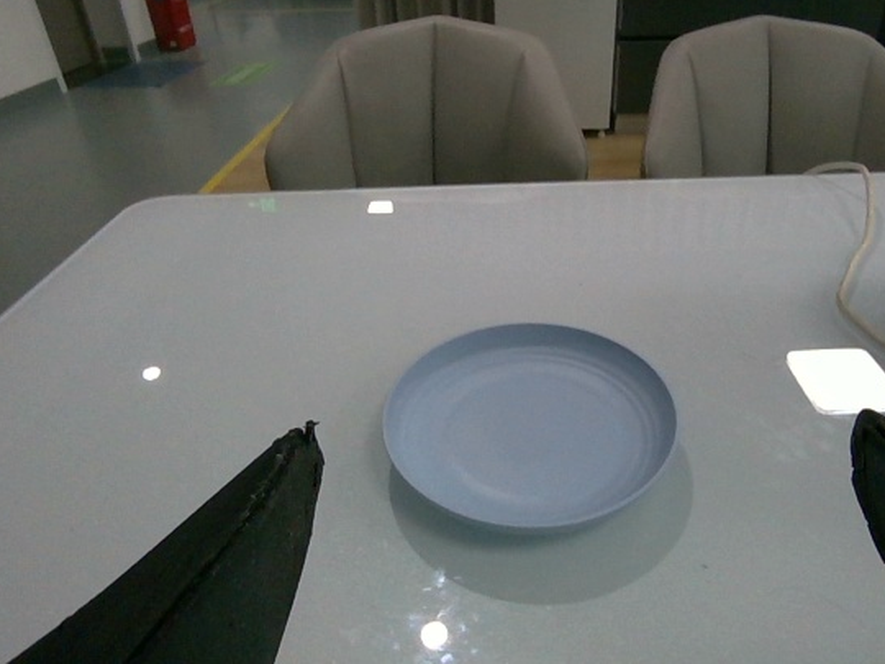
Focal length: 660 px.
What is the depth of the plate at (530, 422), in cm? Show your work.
True size ~ 19.4 cm
Edges: (384, 427), (676, 427)
Apparent size = 676 - 384 = 292 px
Distance from the camera = focal length * true size / apparent size = 660 * 19.4 / 292 = 43.8 cm
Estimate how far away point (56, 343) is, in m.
0.57
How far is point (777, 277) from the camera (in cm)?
64.3
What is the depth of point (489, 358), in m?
0.52
